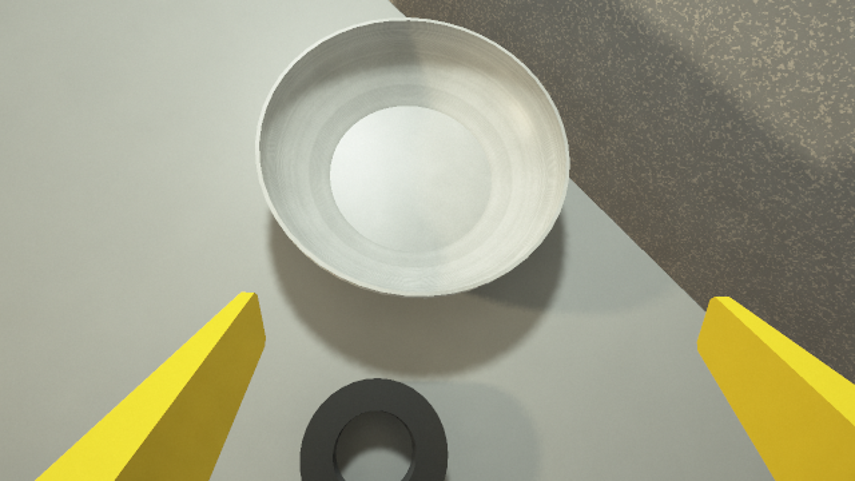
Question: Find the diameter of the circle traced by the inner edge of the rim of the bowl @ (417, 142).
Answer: around 134 millimeters

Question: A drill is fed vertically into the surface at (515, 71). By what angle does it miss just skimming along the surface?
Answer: around 12 degrees

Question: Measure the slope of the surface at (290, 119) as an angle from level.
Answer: around 51 degrees

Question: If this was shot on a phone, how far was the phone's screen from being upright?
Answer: around 70 degrees

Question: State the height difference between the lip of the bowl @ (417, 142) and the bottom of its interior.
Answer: around 31 millimeters

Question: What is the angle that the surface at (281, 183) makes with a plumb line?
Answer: around 38 degrees

